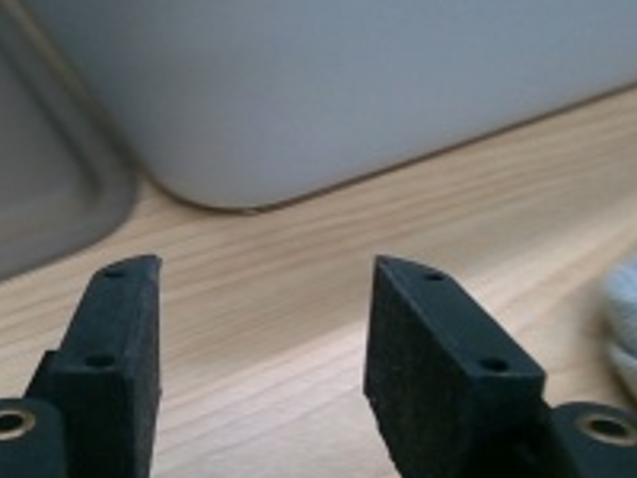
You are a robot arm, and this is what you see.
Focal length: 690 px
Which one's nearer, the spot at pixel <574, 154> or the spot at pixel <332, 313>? the spot at pixel <332, 313>
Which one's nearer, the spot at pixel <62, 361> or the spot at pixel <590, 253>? the spot at pixel <62, 361>
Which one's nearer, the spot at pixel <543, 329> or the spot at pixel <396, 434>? the spot at pixel <396, 434>
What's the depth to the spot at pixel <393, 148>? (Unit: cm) 21 cm
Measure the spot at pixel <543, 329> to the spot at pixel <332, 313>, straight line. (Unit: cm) 5 cm
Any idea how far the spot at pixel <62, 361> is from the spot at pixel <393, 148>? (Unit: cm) 15 cm
